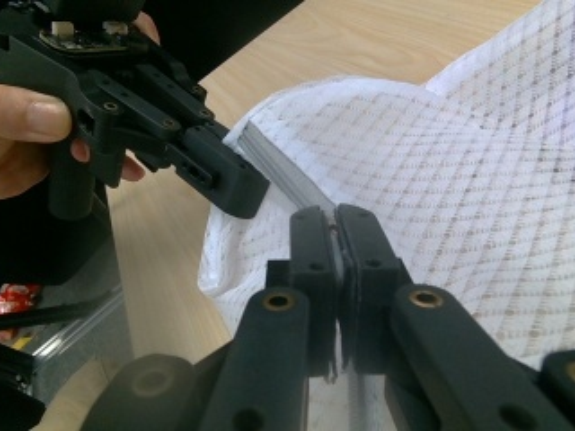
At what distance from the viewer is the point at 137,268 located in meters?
0.271

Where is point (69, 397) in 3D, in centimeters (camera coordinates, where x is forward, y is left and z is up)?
(28.8, 16.0, -13.4)

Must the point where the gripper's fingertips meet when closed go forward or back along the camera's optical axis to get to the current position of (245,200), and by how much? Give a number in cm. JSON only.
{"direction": "forward", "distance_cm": 4.3}

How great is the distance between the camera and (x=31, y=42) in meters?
0.148

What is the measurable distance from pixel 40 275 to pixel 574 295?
1.326 m

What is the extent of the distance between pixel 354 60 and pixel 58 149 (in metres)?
0.212

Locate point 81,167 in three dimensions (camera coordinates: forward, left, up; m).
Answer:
(0.199, 0.104, 0.024)

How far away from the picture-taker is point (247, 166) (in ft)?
0.488

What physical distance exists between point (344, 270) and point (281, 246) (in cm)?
8.2

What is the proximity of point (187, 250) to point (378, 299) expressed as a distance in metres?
0.199

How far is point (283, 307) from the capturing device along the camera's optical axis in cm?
6.7

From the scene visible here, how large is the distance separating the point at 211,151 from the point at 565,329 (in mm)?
138

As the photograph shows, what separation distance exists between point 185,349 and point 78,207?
9.8 cm

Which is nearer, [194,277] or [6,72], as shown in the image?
[6,72]

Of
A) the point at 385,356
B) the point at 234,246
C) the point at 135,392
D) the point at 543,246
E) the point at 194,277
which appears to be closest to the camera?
the point at 135,392

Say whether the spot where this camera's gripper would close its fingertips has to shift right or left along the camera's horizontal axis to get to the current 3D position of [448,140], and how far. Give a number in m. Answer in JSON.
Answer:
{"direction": "right", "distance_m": 0.064}

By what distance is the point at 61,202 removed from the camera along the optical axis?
213mm

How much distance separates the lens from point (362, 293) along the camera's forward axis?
75 millimetres

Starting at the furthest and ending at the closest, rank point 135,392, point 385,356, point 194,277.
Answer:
point 194,277, point 385,356, point 135,392

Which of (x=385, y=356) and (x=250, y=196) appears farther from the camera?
(x=250, y=196)

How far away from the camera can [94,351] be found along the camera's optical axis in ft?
4.002

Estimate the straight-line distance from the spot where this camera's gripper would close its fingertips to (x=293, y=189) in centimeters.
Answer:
3.6

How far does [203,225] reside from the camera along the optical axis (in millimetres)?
264

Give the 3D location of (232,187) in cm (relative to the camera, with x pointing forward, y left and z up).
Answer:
(14.9, 2.1, 1.1)

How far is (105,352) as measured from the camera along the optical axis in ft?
3.914

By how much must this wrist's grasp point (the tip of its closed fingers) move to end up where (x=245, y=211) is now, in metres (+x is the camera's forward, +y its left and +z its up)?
(0.048, 0.029, 0.008)
